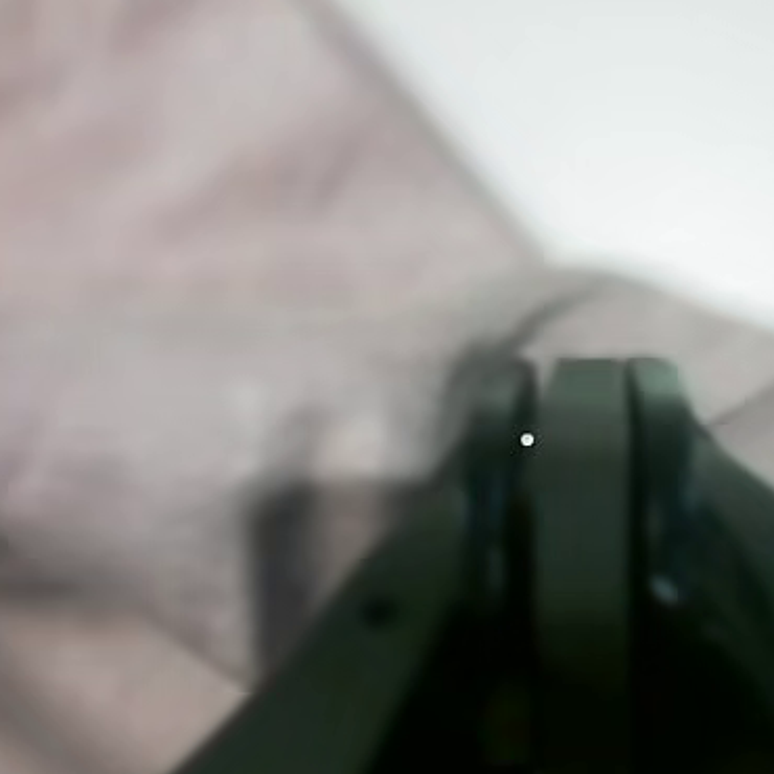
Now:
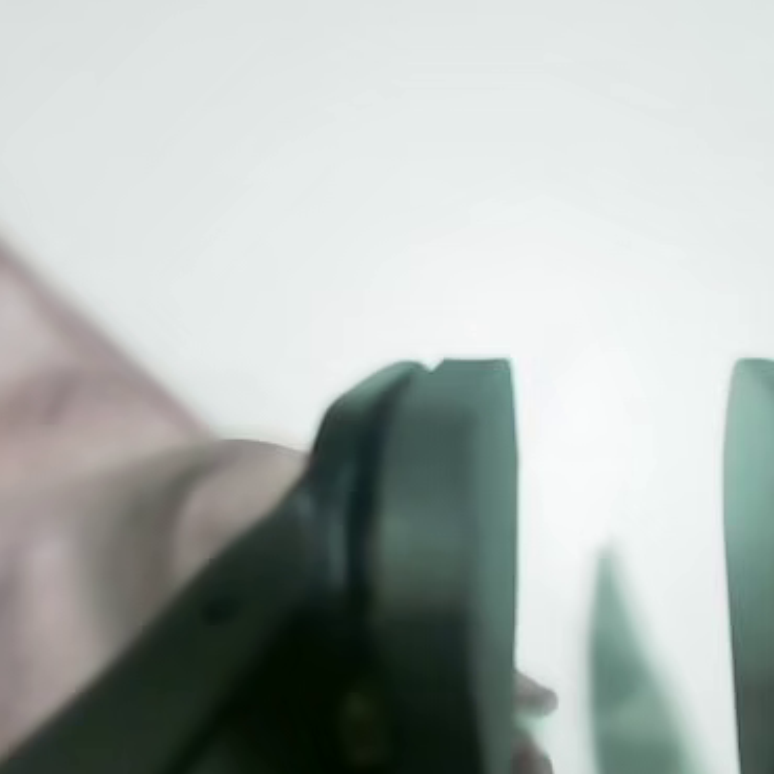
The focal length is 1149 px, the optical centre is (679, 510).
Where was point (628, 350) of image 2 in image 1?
out of view
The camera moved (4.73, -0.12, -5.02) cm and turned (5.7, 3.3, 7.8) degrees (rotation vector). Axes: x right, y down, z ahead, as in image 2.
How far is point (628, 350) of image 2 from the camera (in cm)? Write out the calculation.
In image 1: out of view, so can't triangulate
Depth by eye: about 20.5 cm
